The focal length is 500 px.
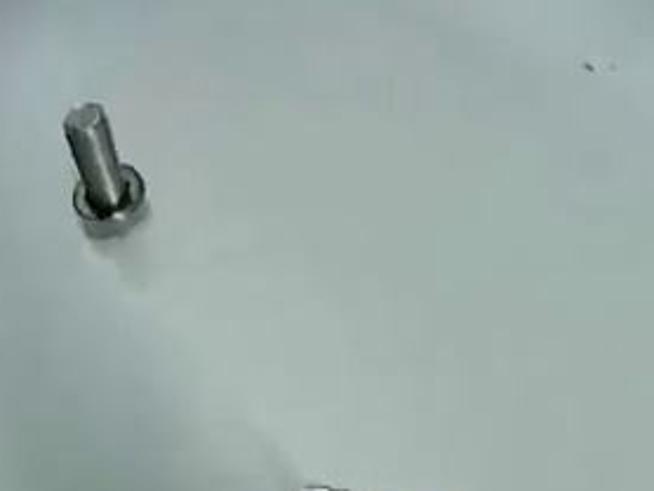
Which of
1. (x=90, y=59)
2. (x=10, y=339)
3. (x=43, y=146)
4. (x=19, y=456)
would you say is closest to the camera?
(x=19, y=456)

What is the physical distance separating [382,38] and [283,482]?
30.3cm

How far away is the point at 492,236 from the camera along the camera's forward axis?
0.257 m

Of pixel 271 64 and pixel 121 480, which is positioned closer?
pixel 121 480

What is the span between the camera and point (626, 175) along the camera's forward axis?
1.013 feet

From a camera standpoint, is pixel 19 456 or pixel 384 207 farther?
pixel 384 207

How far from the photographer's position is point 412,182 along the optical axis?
10.62 inches

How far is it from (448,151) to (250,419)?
0.623ft

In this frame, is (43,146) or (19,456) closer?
(19,456)

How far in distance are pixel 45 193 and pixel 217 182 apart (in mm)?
96

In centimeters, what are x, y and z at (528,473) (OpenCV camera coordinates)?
(9.0, 9.8, 19.0)

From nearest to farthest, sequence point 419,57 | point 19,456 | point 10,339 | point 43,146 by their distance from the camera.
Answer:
point 19,456 < point 10,339 < point 43,146 < point 419,57

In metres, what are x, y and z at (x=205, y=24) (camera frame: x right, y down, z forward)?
(-0.087, -0.163, 0.332)

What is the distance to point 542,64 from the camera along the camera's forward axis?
0.366 metres

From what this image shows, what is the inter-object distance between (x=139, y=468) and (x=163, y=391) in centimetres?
3.4

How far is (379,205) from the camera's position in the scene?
258mm

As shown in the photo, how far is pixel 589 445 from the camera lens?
7.88 inches

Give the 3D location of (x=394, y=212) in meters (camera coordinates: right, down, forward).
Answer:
(0.035, -0.017, 0.257)

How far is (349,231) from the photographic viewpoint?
246 millimetres

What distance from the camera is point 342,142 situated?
0.917 feet

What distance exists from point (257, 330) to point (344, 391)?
0.046 metres

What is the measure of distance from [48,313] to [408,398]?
0.548ft

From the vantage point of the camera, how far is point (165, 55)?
0.309m
